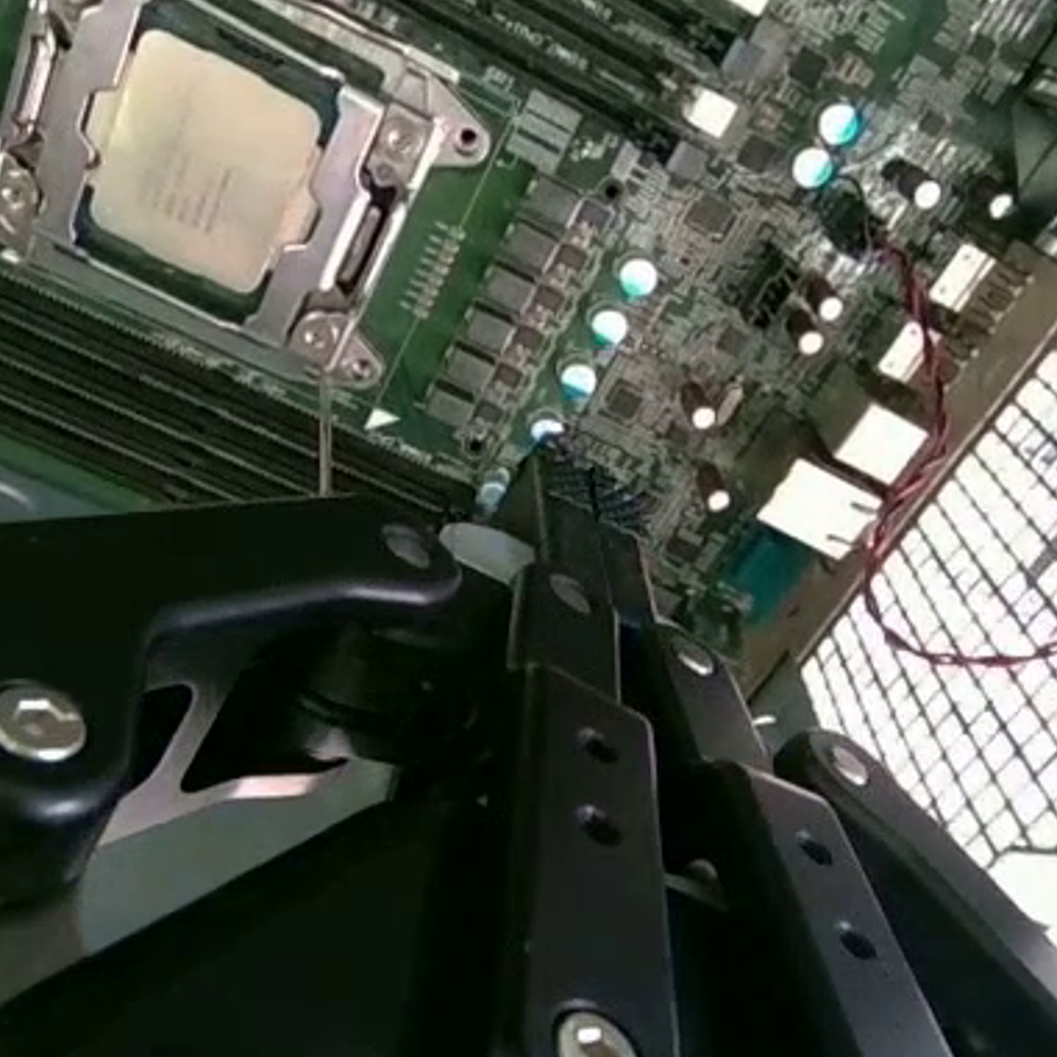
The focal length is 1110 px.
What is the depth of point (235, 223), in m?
0.233
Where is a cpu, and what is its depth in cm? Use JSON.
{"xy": [212, 159], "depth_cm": 22.6}
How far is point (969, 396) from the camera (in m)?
0.228
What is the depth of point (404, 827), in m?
0.085
